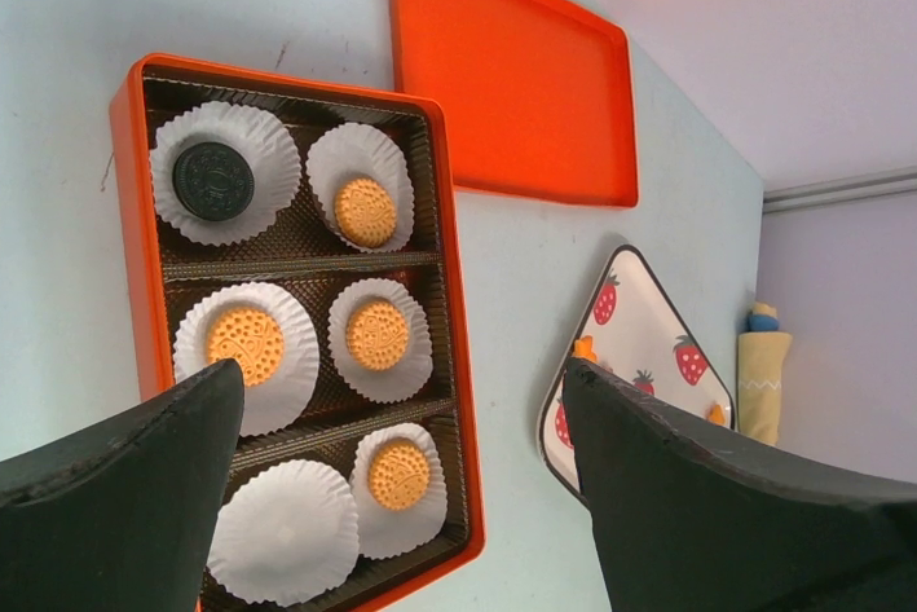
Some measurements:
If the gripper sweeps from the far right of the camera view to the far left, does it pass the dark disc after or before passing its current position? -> after
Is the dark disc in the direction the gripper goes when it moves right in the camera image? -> no
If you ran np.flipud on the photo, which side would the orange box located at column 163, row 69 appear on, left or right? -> left
